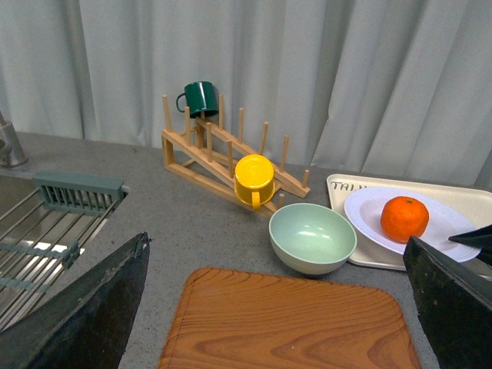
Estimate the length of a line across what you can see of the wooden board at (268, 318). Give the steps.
True size ≈ 30.6 cm
Edges: (174, 318), (403, 318)
Size in the image = 403 − 174 = 229 px
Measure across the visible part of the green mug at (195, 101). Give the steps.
True size ≈ 7.3 cm
Edges: (194, 82), (197, 114)
Size in the image = √((197 − 194)² + (114 − 82)²) = 32 px
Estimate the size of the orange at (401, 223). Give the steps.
True size ≈ 8.0 cm
Edges: (393, 240), (414, 198)
Size in the image = √((414 − 393)² + (240 − 198)²) = 47 px
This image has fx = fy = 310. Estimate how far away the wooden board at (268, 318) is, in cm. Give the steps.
Distance = focal length × true size ÷ size in the image = 310 × 30.6 ÷ 229 = 41.4 cm
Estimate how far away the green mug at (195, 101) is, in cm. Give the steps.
Distance = focal length × true size ÷ size in the image = 310 × 7.3 ÷ 32 = 70.7 cm
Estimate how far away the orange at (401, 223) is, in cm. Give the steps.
Distance = focal length × true size ÷ size in the image = 310 × 8.0 ÷ 47 = 52.8 cm
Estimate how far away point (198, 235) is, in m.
0.539
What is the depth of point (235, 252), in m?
0.509
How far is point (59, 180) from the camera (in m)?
0.662
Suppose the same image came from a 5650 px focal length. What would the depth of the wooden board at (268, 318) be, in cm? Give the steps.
Distance = focal length × true size ÷ size in the image = 5650 × 30.6 ÷ 229 = 755.0 cm
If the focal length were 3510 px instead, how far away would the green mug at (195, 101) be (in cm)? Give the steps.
Distance = focal length × true size ÷ size in the image = 3510 × 7.3 ÷ 32 = 800.7 cm
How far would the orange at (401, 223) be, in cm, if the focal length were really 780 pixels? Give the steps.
Distance = focal length × true size ÷ size in the image = 780 × 8.0 ÷ 47 = 132.8 cm
